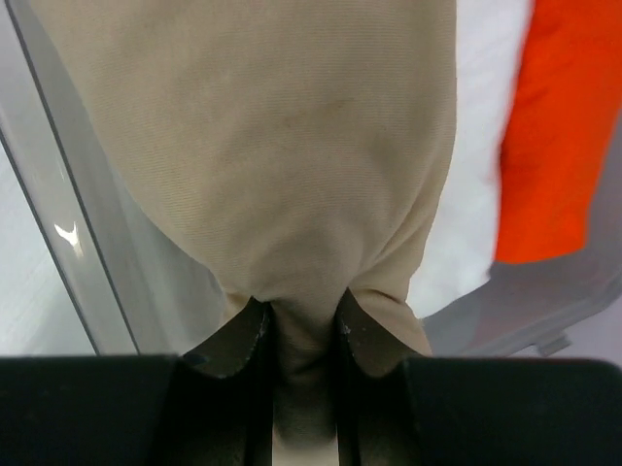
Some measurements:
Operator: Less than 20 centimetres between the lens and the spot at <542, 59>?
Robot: no
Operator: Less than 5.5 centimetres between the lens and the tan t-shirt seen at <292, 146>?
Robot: no
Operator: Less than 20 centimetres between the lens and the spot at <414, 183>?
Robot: yes
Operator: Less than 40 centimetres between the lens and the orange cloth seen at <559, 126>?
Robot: yes
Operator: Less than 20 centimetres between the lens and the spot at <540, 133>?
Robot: no
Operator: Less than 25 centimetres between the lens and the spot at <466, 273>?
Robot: no
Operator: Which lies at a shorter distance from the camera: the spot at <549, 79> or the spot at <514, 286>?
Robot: the spot at <549, 79>
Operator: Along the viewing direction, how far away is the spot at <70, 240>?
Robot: 22.9 centimetres
